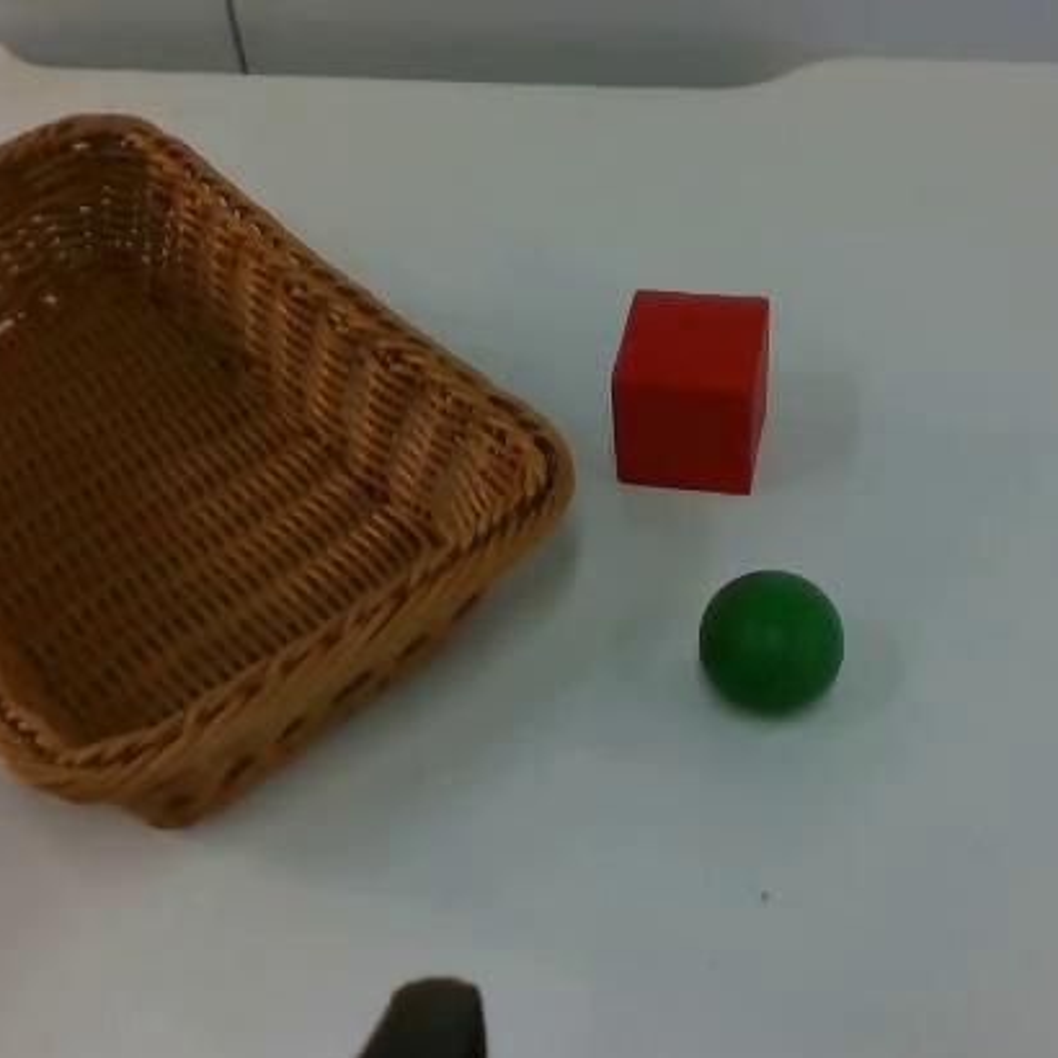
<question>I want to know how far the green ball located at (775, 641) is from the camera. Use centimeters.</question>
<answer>Approx. 45.5 centimeters</answer>
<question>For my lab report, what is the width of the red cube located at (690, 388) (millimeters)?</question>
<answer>Approx. 49 millimeters</answer>
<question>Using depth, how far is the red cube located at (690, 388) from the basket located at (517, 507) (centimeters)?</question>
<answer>Approx. 8.3 centimeters</answer>
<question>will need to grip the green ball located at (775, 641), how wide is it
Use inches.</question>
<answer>Approx. 1.6 inches</answer>
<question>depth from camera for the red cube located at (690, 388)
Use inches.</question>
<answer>Approx. 20.0 inches</answer>
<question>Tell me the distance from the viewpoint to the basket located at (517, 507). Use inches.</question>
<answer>Approx. 18.2 inches</answer>
